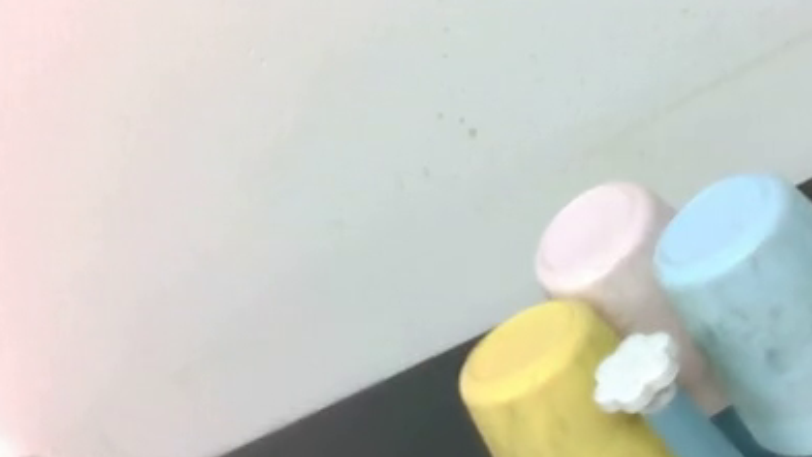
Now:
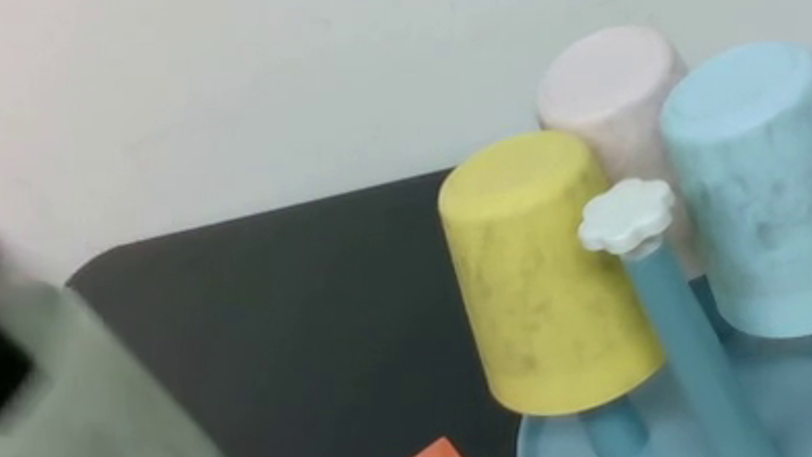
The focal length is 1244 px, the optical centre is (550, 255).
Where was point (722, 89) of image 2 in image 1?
[703, 229]
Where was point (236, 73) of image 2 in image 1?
[263, 285]
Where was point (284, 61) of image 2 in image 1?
[305, 264]
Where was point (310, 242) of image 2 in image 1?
[363, 432]
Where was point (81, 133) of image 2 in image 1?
[130, 370]
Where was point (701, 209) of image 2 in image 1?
[710, 346]
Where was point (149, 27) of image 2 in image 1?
[175, 260]
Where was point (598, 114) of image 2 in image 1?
[593, 274]
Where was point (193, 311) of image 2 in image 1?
out of view
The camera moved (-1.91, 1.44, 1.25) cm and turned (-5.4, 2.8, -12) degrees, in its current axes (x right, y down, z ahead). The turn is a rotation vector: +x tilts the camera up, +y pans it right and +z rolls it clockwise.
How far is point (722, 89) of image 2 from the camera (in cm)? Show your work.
Match in image 1: (703, 229)
Lens distortion: small
With the camera's turn undone = (703, 229) rotated by (5.4, -2.8, 12) degrees = (657, 139)
Disparity in x = 657 - 722 = -65 px
Pixels from centre = 657 - 550 = 107 px
Depth = (focal length × move right - pixels from centre × move ahead) / disparity = (1244 × (-1.91) - 107 × 1.25) / (-65) = (-2376.04 - 133.75) / (-65) = -2509.79 / (-65) = 38.6 cm
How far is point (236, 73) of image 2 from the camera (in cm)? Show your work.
Match in image 1: (263, 285)
Lens distortion: small
With the camera's turn undone = (263, 285) rotated by (5.4, -2.8, 12) degrees = (210, 100)
Disparity in y = 100 - 73 = 27 px
Pixels from centre = 100 - 255 = -155 px
Depth = (focal length × move down - pixels from centre × move ahead) / disparity = (1244 × 1.44 - (-155) × 1.25) / 27 = (1791.36 - (-193.75)) / 27 = 1985.11 / 27 = 73.5 cm
